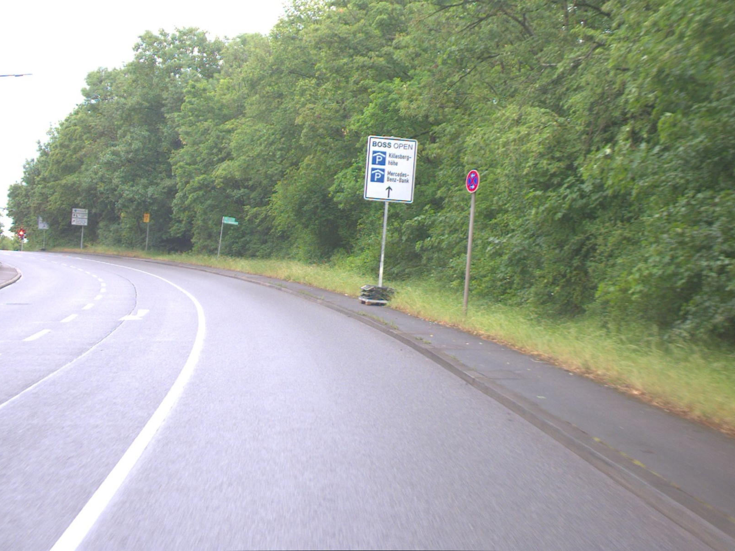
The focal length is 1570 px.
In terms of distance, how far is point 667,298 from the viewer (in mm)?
23149

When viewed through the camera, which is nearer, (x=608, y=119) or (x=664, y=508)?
(x=664, y=508)

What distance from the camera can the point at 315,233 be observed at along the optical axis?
7426 centimetres

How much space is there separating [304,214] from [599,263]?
4303 cm

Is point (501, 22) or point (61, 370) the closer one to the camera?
point (61, 370)

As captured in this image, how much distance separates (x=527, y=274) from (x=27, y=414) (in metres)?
22.8

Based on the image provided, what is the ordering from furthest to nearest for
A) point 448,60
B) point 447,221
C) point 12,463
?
1. point 447,221
2. point 448,60
3. point 12,463

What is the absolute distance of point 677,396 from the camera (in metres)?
14.8

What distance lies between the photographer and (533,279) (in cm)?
3471

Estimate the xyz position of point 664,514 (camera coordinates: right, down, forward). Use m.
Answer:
(1.74, 1.39, 9.21)

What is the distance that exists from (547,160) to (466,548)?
19.5 metres

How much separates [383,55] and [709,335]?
3151 cm

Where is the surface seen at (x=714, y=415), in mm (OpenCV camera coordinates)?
(2944, 1179, 13392)

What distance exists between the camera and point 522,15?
113ft

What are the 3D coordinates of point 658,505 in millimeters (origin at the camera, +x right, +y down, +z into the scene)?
(1729, 1363, 9391)

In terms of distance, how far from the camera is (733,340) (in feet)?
73.6

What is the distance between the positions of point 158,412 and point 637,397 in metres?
4.80

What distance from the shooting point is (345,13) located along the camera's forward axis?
56582 millimetres

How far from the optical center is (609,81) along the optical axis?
2744cm

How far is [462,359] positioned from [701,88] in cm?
662

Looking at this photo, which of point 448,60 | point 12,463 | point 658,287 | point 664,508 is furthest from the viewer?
point 448,60

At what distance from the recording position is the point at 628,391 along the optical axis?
1631 centimetres

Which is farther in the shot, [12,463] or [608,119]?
[608,119]
